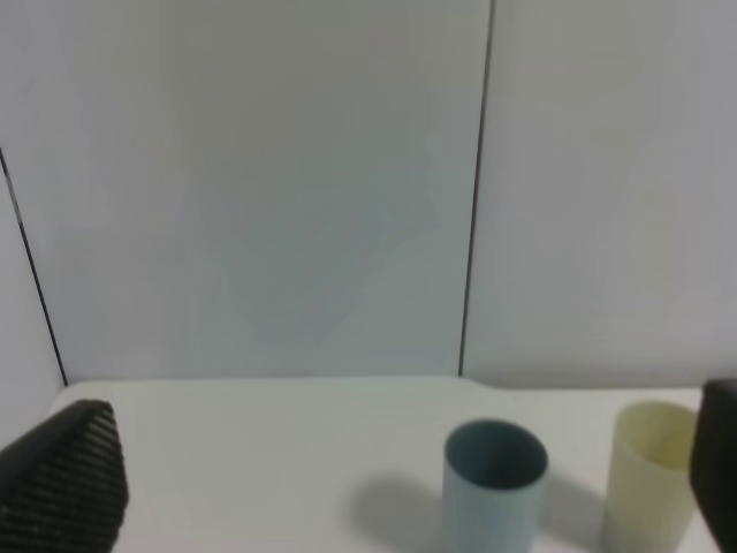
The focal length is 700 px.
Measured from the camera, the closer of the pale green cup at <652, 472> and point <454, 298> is the pale green cup at <652, 472>.
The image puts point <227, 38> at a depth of 540 mm.
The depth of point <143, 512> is 529 mm.
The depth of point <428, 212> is 623 mm.
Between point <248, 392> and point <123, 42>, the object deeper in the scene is point <248, 392>.
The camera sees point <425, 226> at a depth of 630 mm.
